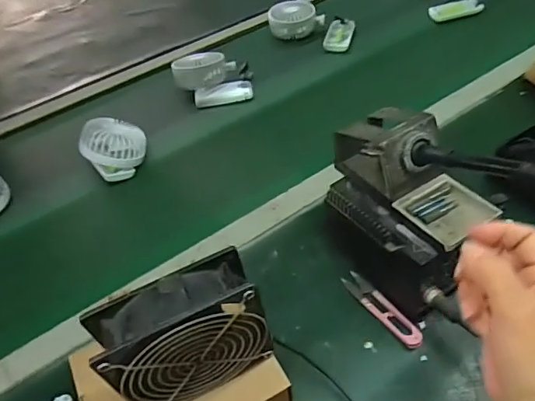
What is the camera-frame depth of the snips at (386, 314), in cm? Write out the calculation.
Edge pixels: (342, 278), (417, 347)
Actual span across the view ~ 10.7 cm
Apparent span = sqrt((417 - 342)**2 + (347 - 278)**2) = 102 px
Focal length ~ 460 px
Distance = focal length * actual span / apparent span = 460 * 10.7 / 102 = 48.3 cm
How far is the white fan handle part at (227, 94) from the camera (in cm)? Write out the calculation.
Edge pixels: (194, 99), (252, 89)
Actual span across the view ~ 9.9 cm
Apparent span = sqrt((252 - 194)**2 + (99 - 89)**2) = 59 px
Distance = focal length * actual span / apparent span = 460 * 9.9 / 59 = 77.2 cm
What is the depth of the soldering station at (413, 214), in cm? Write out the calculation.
Edge pixels: (338, 130), (453, 292)
Actual span across the view ~ 20.4 cm
Apparent span = sqrt((453 - 338)**2 + (292 - 130)**2) = 199 px
Distance = focal length * actual span / apparent span = 460 * 20.4 / 199 = 47.2 cm
